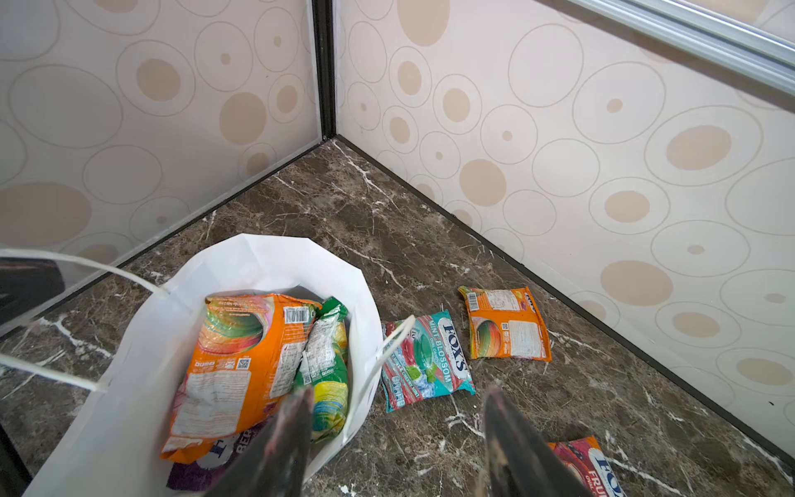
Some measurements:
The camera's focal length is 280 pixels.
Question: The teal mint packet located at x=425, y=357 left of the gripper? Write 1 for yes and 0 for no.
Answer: 0

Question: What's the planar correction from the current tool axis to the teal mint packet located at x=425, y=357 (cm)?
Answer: Go 5.0 centimeters right and 26.5 centimeters down.

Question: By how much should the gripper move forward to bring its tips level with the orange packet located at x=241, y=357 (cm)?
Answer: Looks like 14.1 centimeters.

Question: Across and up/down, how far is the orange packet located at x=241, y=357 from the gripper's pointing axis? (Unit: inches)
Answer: It's 6.0 inches left and 5.1 inches down.

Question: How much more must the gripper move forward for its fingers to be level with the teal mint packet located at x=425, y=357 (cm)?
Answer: Around 26.3 centimeters forward.

